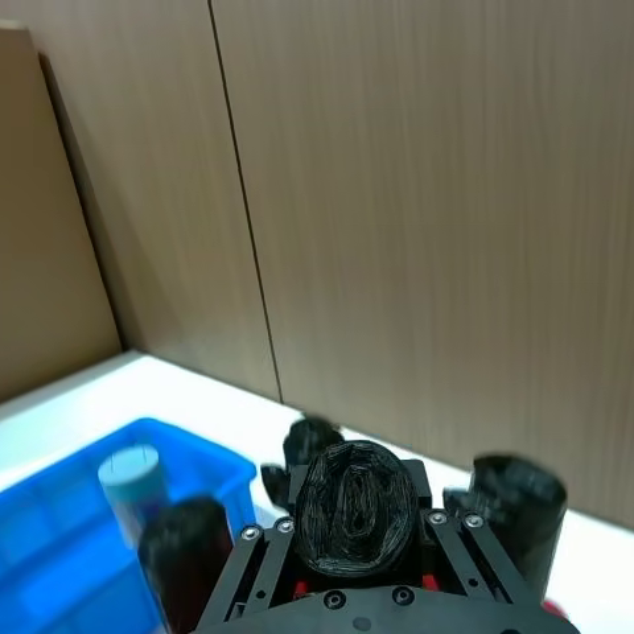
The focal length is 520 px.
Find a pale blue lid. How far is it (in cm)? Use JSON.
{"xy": [130, 474], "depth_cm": 41.9}
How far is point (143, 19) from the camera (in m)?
0.588
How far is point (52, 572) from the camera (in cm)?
44.1
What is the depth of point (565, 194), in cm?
36.2
